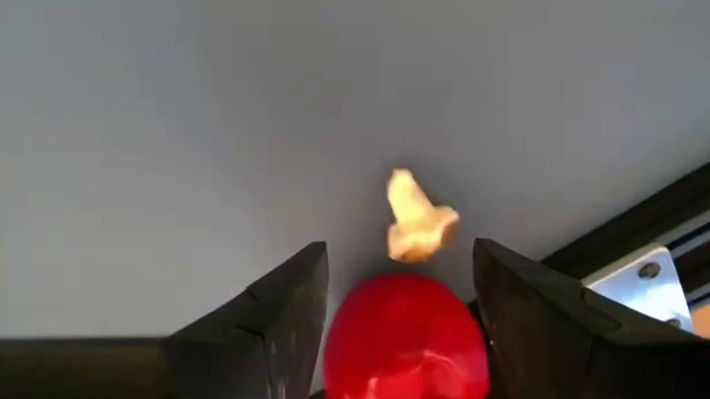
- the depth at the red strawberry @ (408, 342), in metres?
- The depth is 0.125 metres.
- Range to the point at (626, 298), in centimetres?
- Depth: 16.8 centimetres.
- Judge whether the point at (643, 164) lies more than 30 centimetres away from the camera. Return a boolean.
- false
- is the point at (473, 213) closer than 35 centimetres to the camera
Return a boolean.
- true
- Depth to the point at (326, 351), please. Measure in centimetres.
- I'd estimate 14.5 centimetres.
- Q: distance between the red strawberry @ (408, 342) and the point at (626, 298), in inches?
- About 4.5 inches, straight-line.
